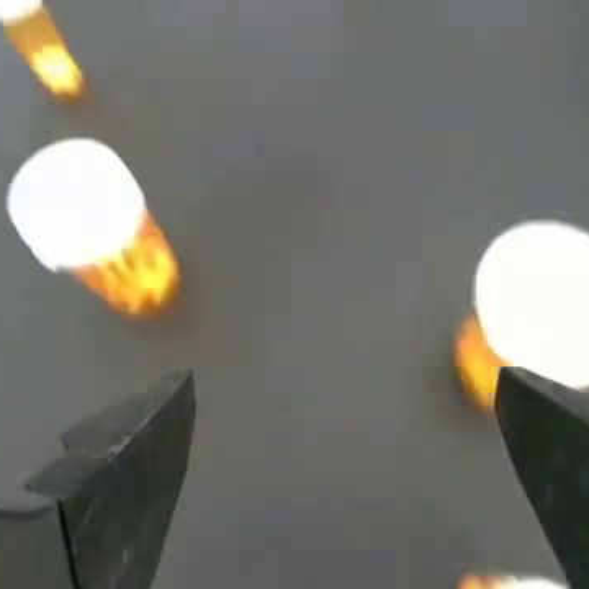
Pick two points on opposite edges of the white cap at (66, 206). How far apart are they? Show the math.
True size: about 4.7 cm
Edges: (17, 231), (132, 174)
Size in pixels = sqrt((132 - 17)^2 + (231 - 174)^2) = 128 px
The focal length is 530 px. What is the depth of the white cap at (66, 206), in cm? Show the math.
Distance from the camera = focal length * true size / size in pixels = 530 * 4.7 / 128 = 19.5 cm
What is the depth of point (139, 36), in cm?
32.2
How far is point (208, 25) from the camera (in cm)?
32.1
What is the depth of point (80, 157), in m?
0.208
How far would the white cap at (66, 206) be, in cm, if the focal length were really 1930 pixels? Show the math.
Distance from the camera = focal length * true size / size in pixels = 1930 * 4.7 / 128 = 70.9 cm
